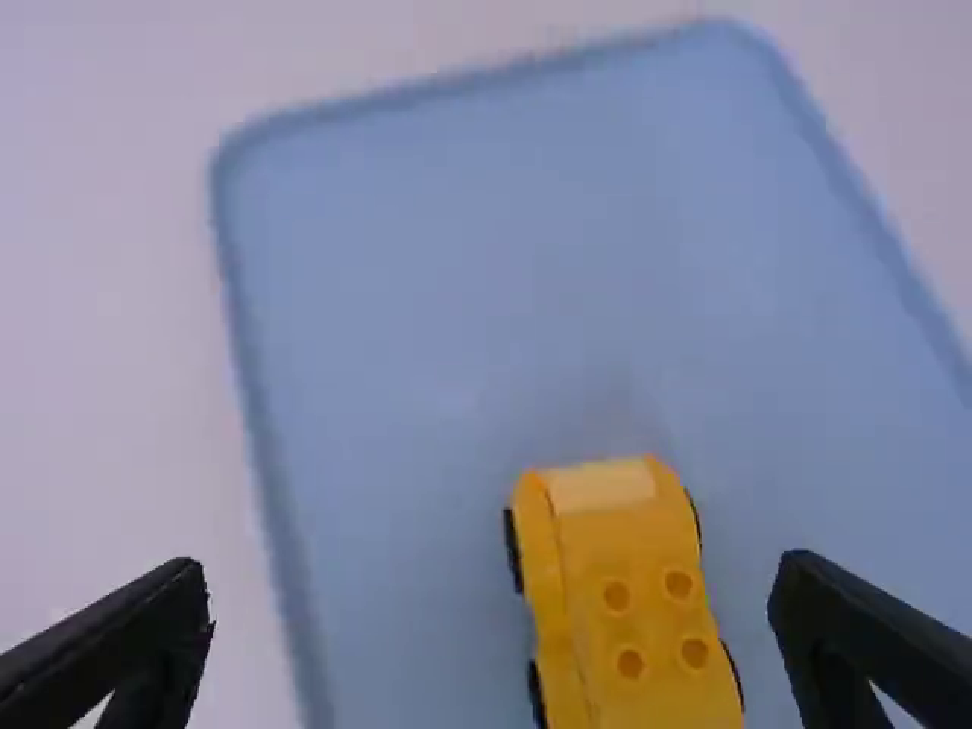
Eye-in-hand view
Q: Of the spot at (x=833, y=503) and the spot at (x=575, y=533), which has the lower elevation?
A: spot at (x=833, y=503)
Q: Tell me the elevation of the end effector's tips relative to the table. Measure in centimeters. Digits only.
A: 11.8
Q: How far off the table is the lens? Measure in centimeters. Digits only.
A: 21.9
